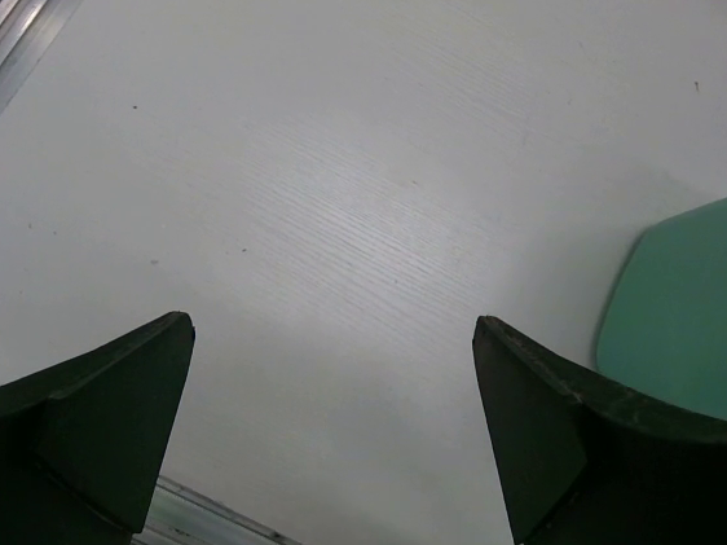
In terms of distance to the camera, between the spot at pixel [406, 42] and the spot at pixel [267, 536] the larger belongs to the spot at pixel [406, 42].
The camera sees the spot at pixel [4, 396] at a depth of eight centimetres.
Measured in 3D, the distance from the spot at pixel [406, 42] to the spot at pixel [430, 179] is twelve centimetres.
